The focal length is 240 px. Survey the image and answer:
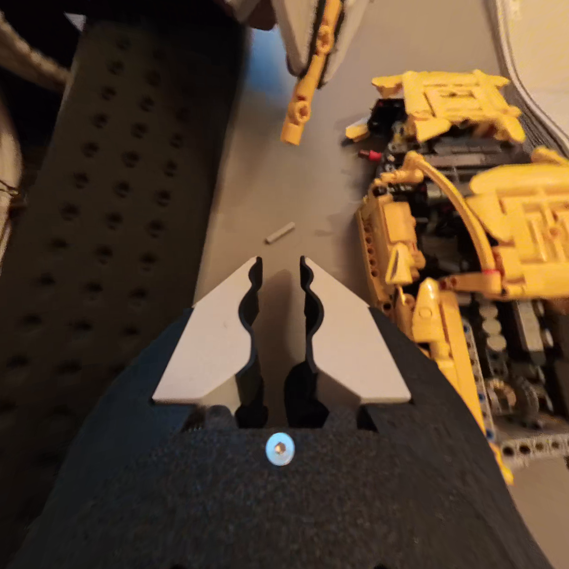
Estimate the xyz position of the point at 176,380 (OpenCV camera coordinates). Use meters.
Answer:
(-0.031, 0.027, 0.068)

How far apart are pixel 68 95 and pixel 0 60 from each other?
0.198ft

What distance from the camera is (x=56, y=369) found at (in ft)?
0.412

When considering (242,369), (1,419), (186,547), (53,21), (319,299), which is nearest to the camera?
(186,547)

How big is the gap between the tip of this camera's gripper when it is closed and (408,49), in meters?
0.231

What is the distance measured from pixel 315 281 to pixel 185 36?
0.688 feet

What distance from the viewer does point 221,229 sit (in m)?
0.172

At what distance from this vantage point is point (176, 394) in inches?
2.52

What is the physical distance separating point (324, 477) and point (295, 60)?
131 mm

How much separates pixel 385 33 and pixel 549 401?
0.310 meters

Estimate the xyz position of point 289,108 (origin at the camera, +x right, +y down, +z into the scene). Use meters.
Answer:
(0.002, -0.075, 0.102)

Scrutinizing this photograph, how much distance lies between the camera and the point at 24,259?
13.3 cm

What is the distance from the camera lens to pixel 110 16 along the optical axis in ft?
0.552

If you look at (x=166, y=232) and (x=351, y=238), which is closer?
(x=166, y=232)

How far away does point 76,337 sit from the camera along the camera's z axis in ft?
0.426

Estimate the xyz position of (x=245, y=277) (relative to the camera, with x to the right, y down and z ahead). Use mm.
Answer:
(-18, -3, 112)

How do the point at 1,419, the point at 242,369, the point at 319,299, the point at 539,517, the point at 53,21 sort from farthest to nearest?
1. the point at 53,21
2. the point at 539,517
3. the point at 1,419
4. the point at 319,299
5. the point at 242,369

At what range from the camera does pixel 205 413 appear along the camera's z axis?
2.51 inches

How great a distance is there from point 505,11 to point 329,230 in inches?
10.68

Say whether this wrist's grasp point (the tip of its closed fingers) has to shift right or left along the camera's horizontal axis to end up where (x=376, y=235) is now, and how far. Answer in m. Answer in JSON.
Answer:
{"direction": "right", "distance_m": 0.059}

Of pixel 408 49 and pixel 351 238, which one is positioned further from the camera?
pixel 408 49

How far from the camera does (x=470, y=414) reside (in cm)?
5.9

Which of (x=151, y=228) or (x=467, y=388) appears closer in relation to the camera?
(x=467, y=388)

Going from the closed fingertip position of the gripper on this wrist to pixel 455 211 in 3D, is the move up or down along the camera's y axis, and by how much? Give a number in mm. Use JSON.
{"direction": "up", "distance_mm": 28}

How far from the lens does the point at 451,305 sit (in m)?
0.120

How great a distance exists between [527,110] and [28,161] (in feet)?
1.353

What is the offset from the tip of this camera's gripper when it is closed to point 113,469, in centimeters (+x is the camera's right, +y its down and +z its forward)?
(-3.5, 5.4, -10.2)
